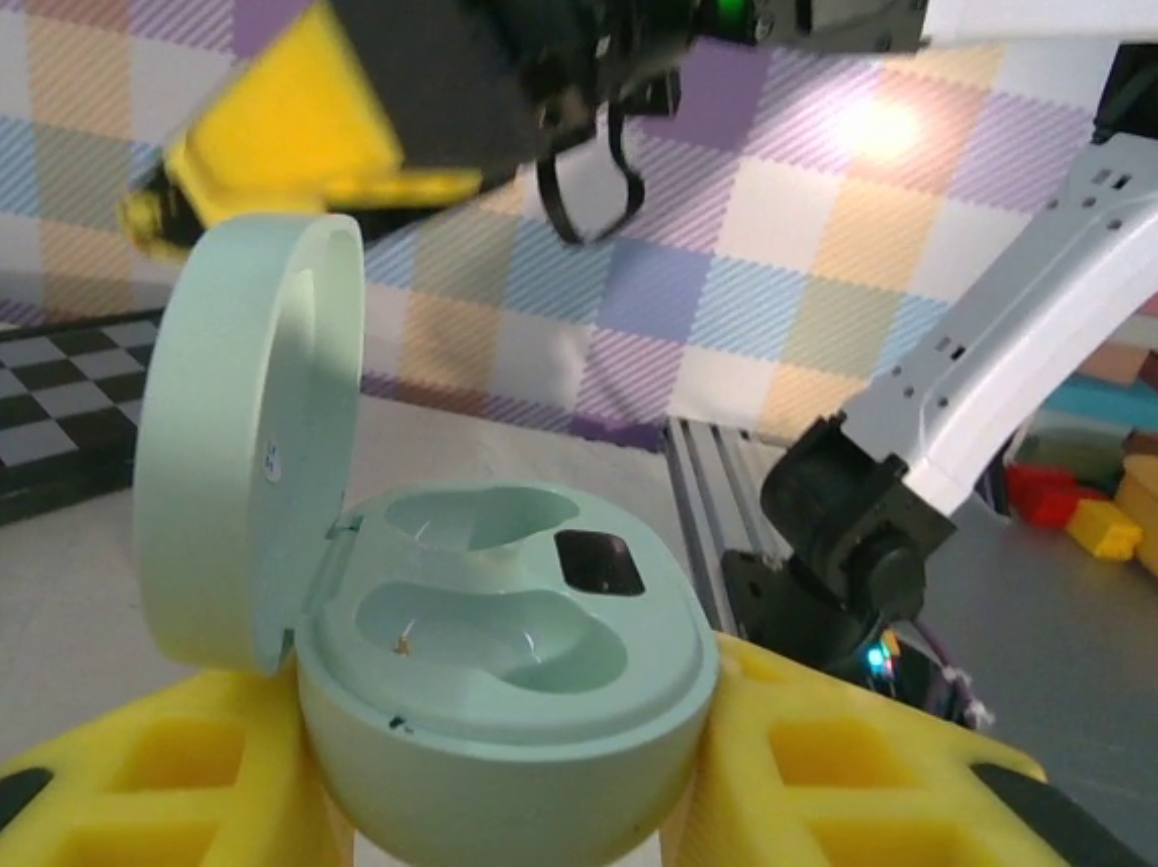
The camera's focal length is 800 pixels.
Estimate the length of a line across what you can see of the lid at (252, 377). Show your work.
Physical size ≈ 3.8 cm
Endpoints: (219, 666), (272, 216)
Size in the image = sqrt((272 - 219)^2 + (666 - 216)^2) = 453 px
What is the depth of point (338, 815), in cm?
7.7
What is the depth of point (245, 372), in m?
0.06
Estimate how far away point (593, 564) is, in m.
0.08
